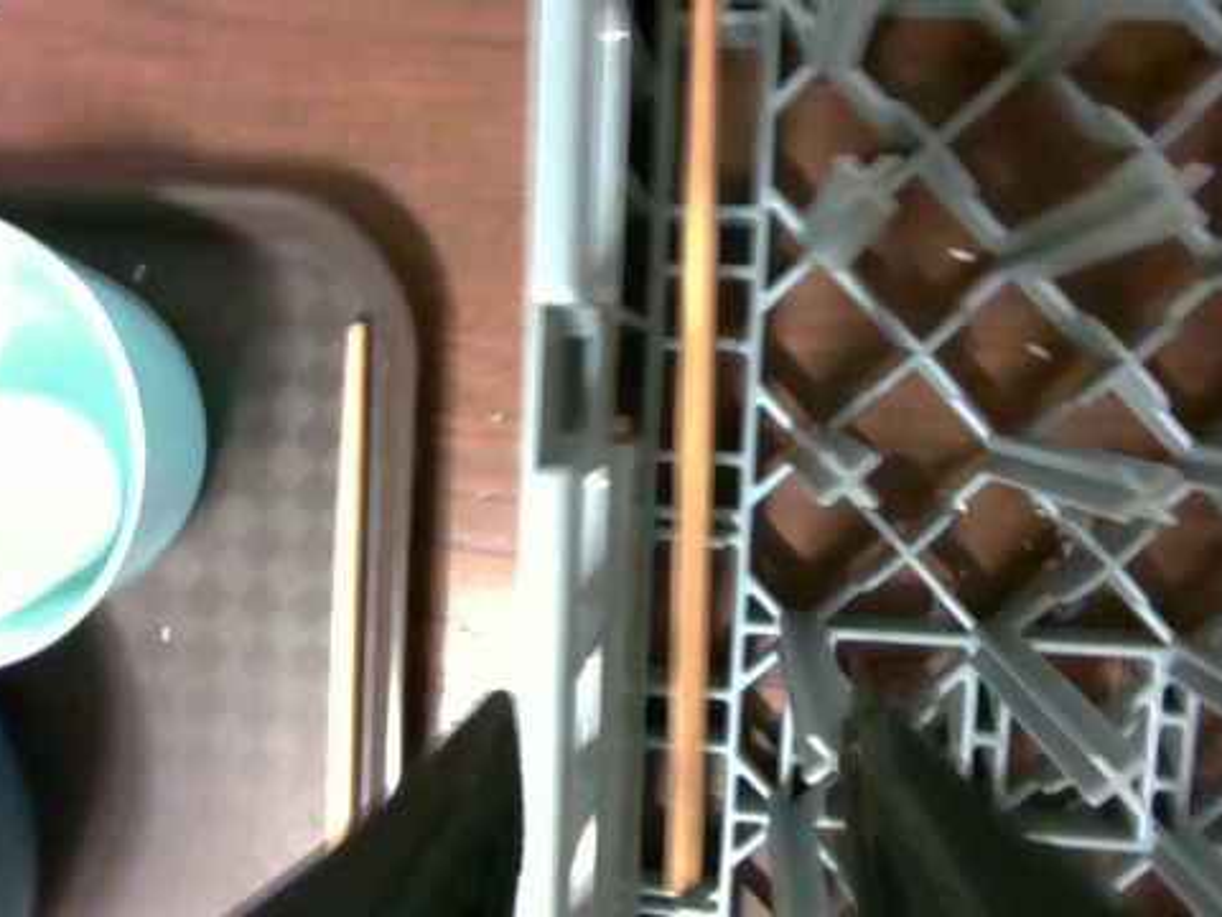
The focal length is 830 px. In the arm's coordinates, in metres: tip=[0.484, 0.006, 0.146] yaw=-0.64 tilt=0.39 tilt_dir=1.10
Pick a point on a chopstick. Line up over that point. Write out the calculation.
Chopstick: pixel (688, 383)
Spot straight below the gripper: (702, 563)
Offset right in the image ≈ -0.004 m
Offset up in the image ≈ 0.048 m
Image right, in the arm's axes = (cos(yaw), sin(yaw)) = (cos(-0.64), sin(-0.64)) = (0.802, -0.597)
Image up, in the arm's axes = (-sin(yaw), cos(yaw)) = (0.597, 0.802)
Move = offset right × image right + offset up × image up = -0.004 × (0.802, -0.597) + 0.048 × (0.597, 0.802) = (0.025, 0.041) m
New position = tip + move = (0.484, 0.006) + (0.025, 0.041) = (0.509, 0.047) m
Length of the move = √(0.025² + 0.041²) = 0.048 m
Already lined up (within 0.02 m)? 0.048 ≥ 0.02, so no
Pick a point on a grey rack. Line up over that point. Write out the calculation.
Grey rack: pixel (586, 587)
Spot straight below the gripper: (702, 563)
Offset right in the image ≈ -0.022 m
Offset up in the image ≈ 0.004 m
Image right, in the arm's axes = (cos(yaw), sin(yaw)) = (cos(-0.64), sin(-0.64)) = (0.802, -0.597)
Image up, in the arm's axes = (-sin(yaw), cos(yaw)) = (0.597, 0.802)
Move = offset right × image right + offset up × image up = -0.022 × (0.802, -0.597) + 0.004 × (0.597, 0.802) = (-0.015, 0.016) m
New position = tip + move = (0.484, 0.006) + (-0.015, 0.016) = (0.469, 0.022) m
Length of the move = √((-0.015)² + 0.016²) = 0.022 m
Already lined up (within 0.02 m)? 0.022 ≥ 0.02, so no
